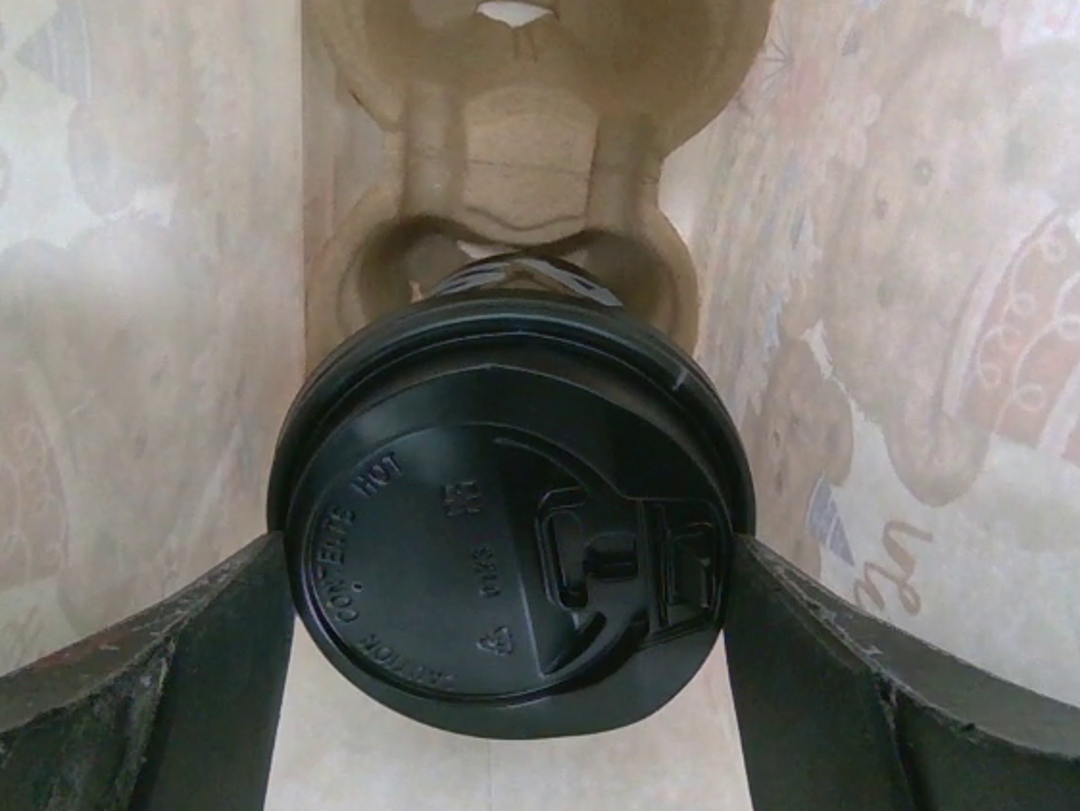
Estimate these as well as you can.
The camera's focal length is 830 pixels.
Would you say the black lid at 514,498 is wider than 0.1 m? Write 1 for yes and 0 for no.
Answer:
0
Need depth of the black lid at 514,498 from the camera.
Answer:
Its depth is about 5.2 in.
